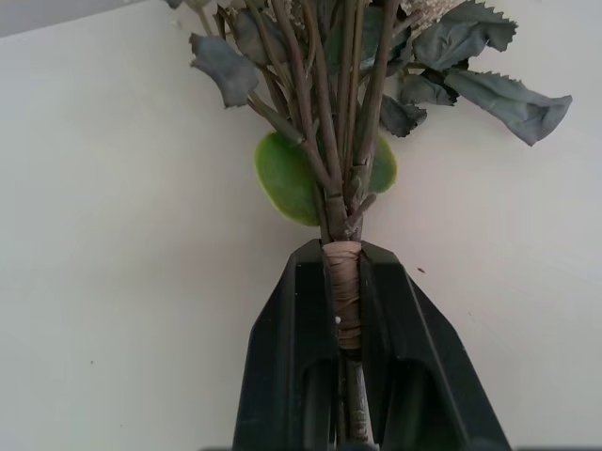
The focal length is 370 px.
[INFO] estimated depth of pixel 332,147: 0.097 m
[INFO] pixel 341,18 distance to camera: 0.104 m
[INFO] range to pixel 418,45: 0.118 m
[INFO] distance from camera to pixel 320,115: 0.099 m
[INFO] pixel 288,183 depth: 0.101 m
[INFO] pixel 276,21 camera distance: 0.107 m
[INFO] pixel 278,178 camera range: 0.102 m
